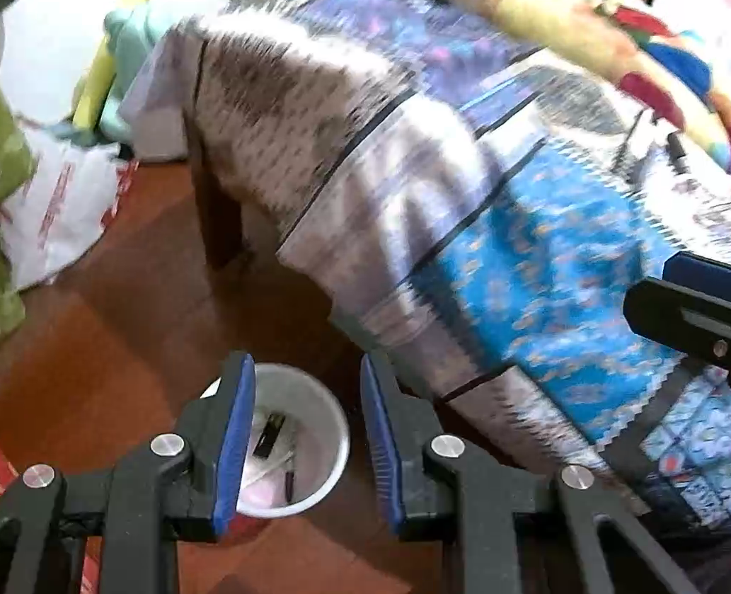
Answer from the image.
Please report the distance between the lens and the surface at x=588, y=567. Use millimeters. about 53mm
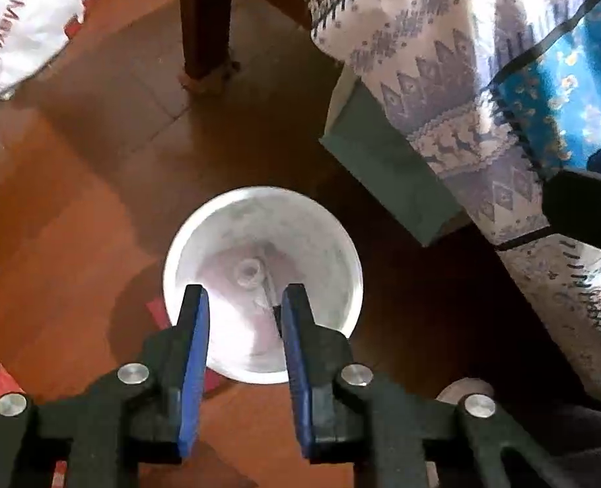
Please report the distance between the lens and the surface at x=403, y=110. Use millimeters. about 269mm
